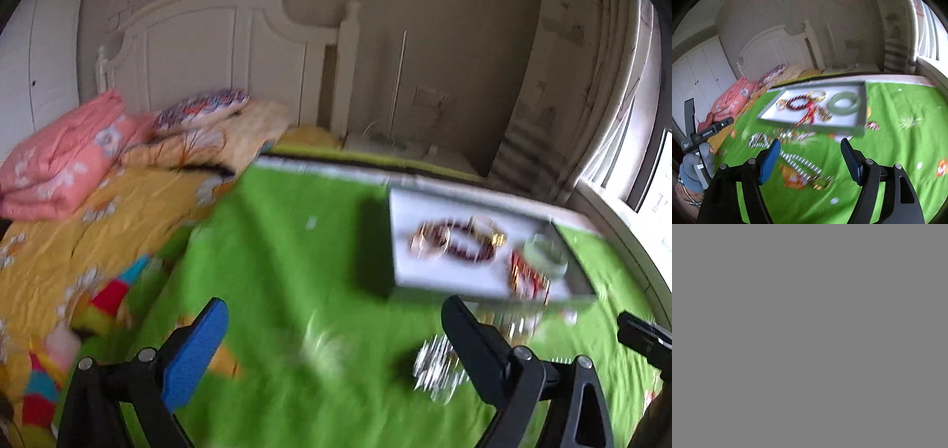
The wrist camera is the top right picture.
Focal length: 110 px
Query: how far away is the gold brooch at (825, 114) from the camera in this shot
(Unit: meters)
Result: approx. 0.248 m
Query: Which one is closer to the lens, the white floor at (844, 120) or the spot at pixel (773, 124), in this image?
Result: the white floor at (844, 120)
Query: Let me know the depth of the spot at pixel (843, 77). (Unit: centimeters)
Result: approx. 39.3 cm
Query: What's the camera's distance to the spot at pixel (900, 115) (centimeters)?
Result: approx. 17.3 cm
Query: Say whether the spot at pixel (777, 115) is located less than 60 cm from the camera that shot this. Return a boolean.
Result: true
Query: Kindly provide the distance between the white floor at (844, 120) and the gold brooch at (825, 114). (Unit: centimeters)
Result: approx. 4.8 cm
